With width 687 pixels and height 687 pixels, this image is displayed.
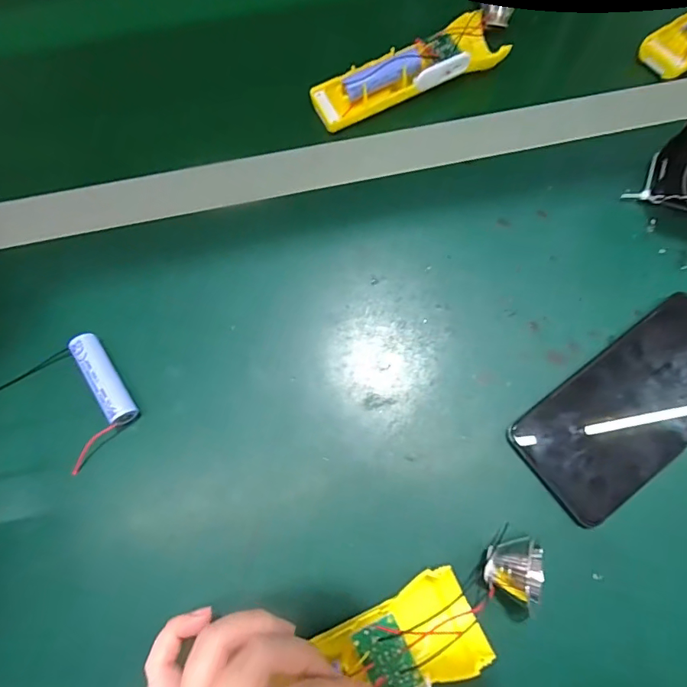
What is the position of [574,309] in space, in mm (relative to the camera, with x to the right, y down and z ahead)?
(161, -24, 320)

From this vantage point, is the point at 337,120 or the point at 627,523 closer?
the point at 627,523

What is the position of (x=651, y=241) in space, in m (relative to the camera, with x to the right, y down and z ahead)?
(0.225, -0.075, 0.336)

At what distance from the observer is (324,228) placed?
343 mm

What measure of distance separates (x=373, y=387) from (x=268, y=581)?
13.7cm

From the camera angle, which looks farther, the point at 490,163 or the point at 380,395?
the point at 490,163

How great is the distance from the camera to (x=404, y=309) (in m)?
0.326

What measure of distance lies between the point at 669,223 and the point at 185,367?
36.7 cm

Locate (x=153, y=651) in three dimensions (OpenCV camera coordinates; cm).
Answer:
(-9.3, 15.0, 22.3)

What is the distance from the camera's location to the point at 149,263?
34.3 centimetres

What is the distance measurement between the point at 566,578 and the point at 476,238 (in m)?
0.230

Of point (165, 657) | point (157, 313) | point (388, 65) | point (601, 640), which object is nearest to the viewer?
point (165, 657)

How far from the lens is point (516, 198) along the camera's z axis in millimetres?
350

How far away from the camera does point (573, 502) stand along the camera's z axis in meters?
0.280

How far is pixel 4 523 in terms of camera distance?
0.290 meters

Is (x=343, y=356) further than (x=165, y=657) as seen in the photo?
Yes

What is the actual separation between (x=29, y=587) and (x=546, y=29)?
1070 mm

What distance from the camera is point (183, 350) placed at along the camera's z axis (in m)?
0.322

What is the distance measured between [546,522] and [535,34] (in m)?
0.906

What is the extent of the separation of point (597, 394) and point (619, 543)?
8.9cm

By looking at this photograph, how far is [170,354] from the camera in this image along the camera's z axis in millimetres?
320

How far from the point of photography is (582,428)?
28.7 centimetres

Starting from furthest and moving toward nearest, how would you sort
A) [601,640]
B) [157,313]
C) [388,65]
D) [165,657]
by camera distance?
1. [388,65]
2. [157,313]
3. [601,640]
4. [165,657]
